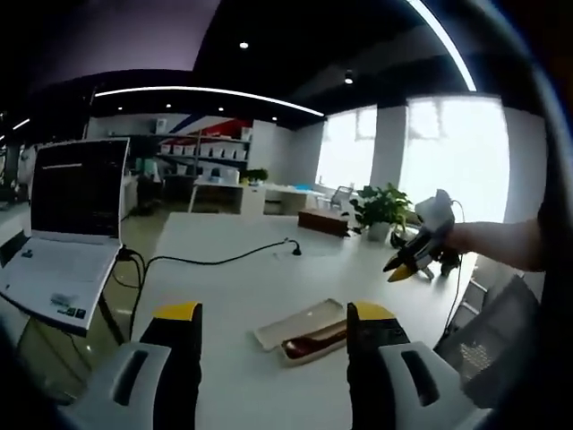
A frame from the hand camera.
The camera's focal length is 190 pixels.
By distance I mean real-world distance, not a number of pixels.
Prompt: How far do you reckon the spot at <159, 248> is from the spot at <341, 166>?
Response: 4.05 m

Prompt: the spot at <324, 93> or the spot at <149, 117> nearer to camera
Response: I'd say the spot at <324, 93>.

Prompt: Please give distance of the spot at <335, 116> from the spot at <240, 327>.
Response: About 4.90 m apart.

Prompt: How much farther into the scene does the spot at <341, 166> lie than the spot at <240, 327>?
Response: Just about 3.65 m.

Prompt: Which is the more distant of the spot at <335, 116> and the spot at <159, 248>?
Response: Farther: the spot at <335, 116>

